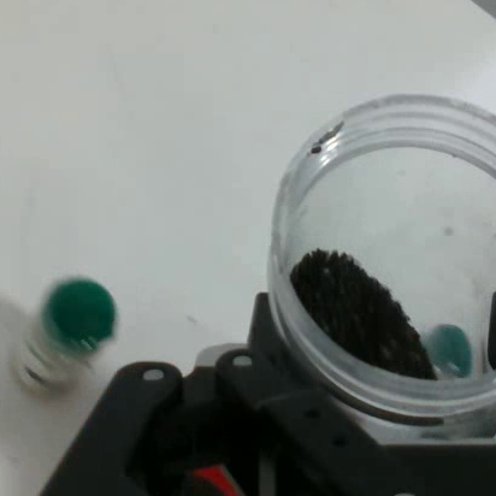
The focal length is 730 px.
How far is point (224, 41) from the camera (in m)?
0.617
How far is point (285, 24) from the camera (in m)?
0.658
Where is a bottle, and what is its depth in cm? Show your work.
Position in the image: (74, 323)
Endpoints: (34, 319), (94, 353)
Size in the image = sqrt((94 - 34)**2 + (353 - 319)**2) = 69 px
Real size ~ 3.4 cm
Distance from the camera = focal length * real size / size in the image = 730 * 3.4 / 69 = 36.0 cm
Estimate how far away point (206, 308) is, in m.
0.509
